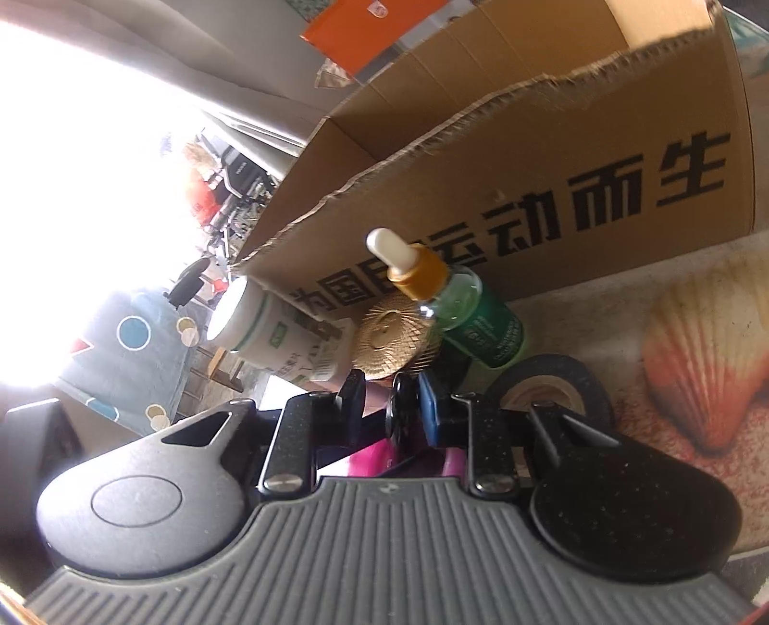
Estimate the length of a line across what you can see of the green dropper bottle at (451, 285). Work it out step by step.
Physical span ≈ 2.9 cm
Edges: (424, 312), (469, 269)
Span in the image = √((469 − 424)² + (312 − 269)²) = 62 px
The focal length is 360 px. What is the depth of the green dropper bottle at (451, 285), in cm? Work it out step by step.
Depth = focal length × physical span / span in the image = 360 × 2.9 / 62 = 16.8 cm
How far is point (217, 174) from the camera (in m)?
1.823
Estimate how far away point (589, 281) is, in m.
0.175
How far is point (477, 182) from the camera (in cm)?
13.7
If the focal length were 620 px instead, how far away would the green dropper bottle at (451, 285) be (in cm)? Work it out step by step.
Depth = focal length × physical span / span in the image = 620 × 2.9 / 62 = 29.0 cm
